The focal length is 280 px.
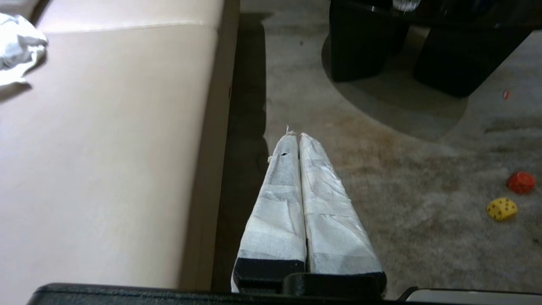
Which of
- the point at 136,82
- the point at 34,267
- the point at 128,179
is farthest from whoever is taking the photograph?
the point at 136,82

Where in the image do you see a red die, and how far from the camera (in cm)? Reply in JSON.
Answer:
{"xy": [520, 182], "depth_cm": 82.0}

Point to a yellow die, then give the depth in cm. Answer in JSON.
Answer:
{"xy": [501, 209], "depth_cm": 76.7}

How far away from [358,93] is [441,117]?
0.333 metres

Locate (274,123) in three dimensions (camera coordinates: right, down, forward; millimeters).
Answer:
(10, -133, 1061)

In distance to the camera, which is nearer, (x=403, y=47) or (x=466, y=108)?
(x=466, y=108)

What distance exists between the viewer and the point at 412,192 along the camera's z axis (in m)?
0.855

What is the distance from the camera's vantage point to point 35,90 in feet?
1.663

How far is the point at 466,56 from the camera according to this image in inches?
39.58

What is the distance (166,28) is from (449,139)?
99.5cm

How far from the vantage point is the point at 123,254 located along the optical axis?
32.2 centimetres

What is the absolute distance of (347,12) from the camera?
0.931m

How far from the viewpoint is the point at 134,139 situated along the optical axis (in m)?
0.430

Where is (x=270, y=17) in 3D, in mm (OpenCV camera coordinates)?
(-5, -829, 1611)

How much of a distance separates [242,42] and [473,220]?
1263 mm

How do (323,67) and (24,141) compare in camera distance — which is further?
(323,67)

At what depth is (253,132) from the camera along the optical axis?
1031 millimetres

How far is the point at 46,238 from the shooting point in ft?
1.089

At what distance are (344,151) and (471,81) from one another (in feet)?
1.948
